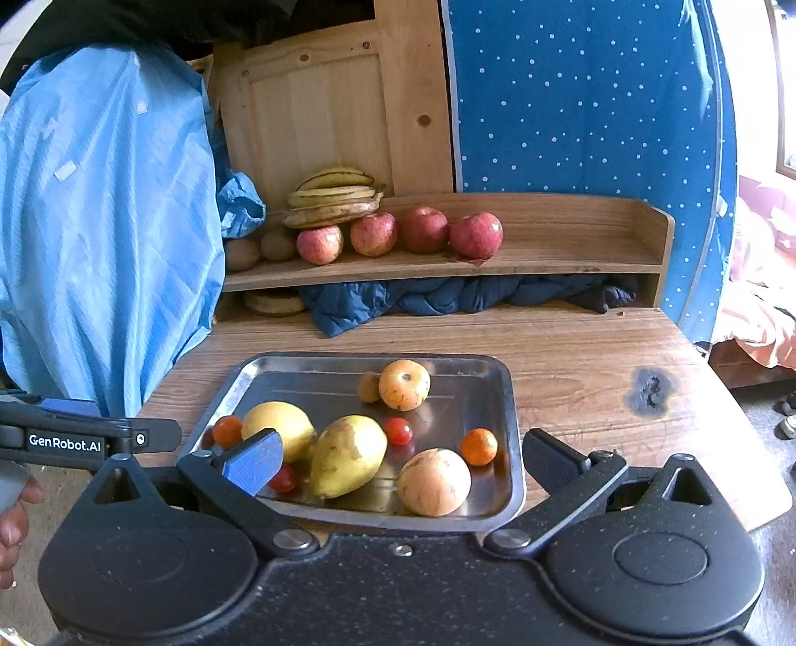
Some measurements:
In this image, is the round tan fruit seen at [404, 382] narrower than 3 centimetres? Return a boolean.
false

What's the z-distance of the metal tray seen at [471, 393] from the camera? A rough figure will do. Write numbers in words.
thirty-six centimetres

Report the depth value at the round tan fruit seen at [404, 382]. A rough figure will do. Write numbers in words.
thirty-four centimetres

